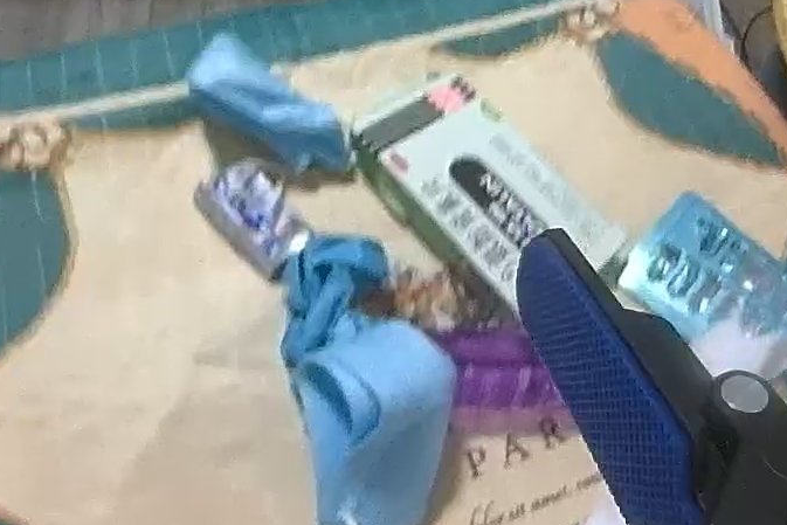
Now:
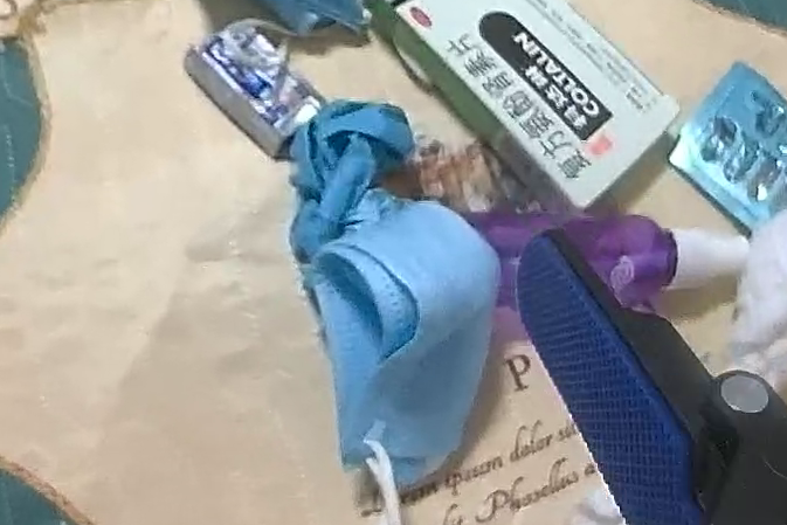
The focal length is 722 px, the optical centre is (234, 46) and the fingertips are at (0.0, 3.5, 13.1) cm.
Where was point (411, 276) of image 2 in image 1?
[376, 381]
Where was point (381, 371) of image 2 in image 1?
[350, 456]
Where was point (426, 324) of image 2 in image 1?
[387, 419]
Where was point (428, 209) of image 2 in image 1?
[395, 327]
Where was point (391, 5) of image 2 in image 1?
[373, 152]
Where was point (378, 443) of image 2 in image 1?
[349, 516]
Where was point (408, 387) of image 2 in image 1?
[375, 469]
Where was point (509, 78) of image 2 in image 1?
[473, 215]
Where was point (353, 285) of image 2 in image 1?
[330, 388]
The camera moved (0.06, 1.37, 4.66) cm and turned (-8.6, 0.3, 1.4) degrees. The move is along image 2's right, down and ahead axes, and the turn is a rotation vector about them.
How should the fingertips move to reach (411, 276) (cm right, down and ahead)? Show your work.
Match in image 1: (376, 381)
Lens distortion: too large to triangulate
Estimated depth ≈ 17.1 cm
Right of the camera ≈ 4.4 cm
Down from the camera ≈ 5.8 cm
From the fingertips = (right, down, depth) - fingertips = (4.4, 5.8, 17.1) - (0.0, 3.5, 13.1) = (4.4, 2.3, 4.0) cm
Between the fingers? no
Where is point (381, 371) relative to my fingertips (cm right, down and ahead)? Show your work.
Match in image 1: (350, 456)
Lens distortion: too large to triangulate
Estimated depth ≈ 17.0 cm
Right of the camera ≈ 3.8 cm
Down from the camera ≈ 8.4 cm
From the fingertips = (right, down, depth) - fingertips = (3.8, 8.4, 17.0) - (0.0, 3.5, 13.1) = (3.8, 4.9, 3.9) cm
Between the fingers? no
